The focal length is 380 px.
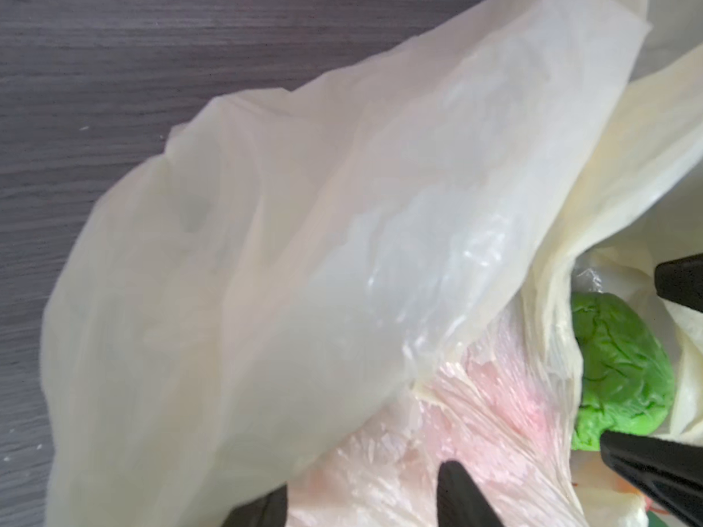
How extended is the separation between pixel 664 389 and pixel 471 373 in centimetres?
8.2

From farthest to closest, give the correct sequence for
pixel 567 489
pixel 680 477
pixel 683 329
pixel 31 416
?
pixel 683 329
pixel 31 416
pixel 567 489
pixel 680 477

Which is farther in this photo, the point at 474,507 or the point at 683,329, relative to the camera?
the point at 683,329

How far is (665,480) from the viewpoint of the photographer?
104 mm

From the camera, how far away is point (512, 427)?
0.124 meters

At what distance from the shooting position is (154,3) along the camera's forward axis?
5.99 inches

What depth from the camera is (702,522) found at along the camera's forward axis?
0.104 m

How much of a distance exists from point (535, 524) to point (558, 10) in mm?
133

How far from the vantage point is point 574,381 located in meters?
0.121

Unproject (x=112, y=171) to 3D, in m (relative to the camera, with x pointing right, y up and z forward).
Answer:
(-0.093, 0.034, 0.150)

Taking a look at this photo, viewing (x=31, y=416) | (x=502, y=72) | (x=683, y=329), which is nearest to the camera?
(x=502, y=72)

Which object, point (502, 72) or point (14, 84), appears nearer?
point (502, 72)

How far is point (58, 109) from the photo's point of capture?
14.5cm

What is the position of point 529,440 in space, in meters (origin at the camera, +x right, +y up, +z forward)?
(0.058, -0.055, 0.125)

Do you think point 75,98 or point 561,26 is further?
point 75,98

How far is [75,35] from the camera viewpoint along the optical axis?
145 mm

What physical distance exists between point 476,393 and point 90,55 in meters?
0.181

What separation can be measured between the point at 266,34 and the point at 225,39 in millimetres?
17

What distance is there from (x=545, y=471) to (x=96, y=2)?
224 millimetres

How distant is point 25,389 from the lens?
5.71 inches

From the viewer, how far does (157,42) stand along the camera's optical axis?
0.153 metres

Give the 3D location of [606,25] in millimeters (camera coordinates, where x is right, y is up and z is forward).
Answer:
(48, 42, 72)

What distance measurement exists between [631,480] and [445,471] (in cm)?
7.4
